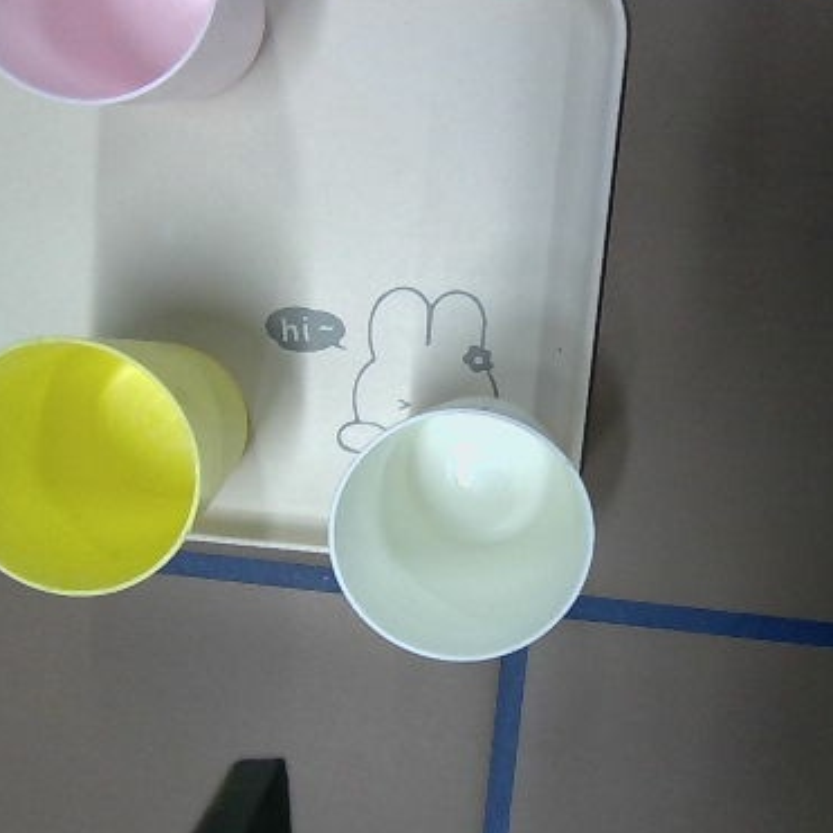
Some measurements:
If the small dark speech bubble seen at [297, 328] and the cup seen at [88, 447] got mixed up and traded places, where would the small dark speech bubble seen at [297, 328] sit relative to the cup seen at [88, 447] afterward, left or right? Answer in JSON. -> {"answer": "left"}
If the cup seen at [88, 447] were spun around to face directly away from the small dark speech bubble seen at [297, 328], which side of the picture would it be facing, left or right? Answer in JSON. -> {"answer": "left"}
